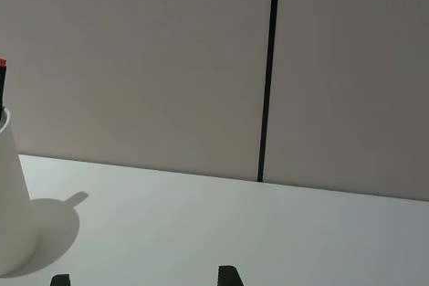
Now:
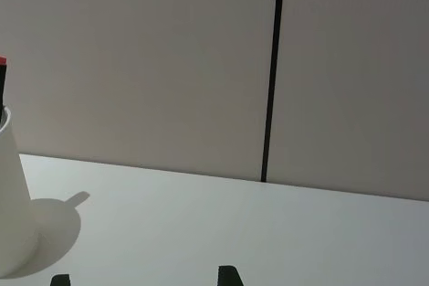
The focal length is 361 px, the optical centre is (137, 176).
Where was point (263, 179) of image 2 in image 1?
[260, 179]
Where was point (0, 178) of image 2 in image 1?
[0, 178]
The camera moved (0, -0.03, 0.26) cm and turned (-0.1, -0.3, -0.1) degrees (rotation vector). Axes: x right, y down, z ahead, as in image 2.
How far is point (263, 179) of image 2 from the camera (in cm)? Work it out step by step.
Match in image 1: (260, 179)
Lens distortion: small
With the camera's turn undone = (260, 179) rotated by (0.1, 0.3, 0.1) degrees = (262, 179)
Parallax in x = 262 − 263 = -1 px, too small to triangulate
Depth ≈ 31.8 cm
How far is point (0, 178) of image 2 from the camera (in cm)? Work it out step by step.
Match in image 1: (0, 178)
Lens distortion: small
With the camera's turn undone = (0, 178) rotated by (0.1, 0.3, 0.1) degrees = (2, 177)
Parallax in x = 2 − 0 = 2 px, too small to triangulate
Depth ≈ 24.1 cm
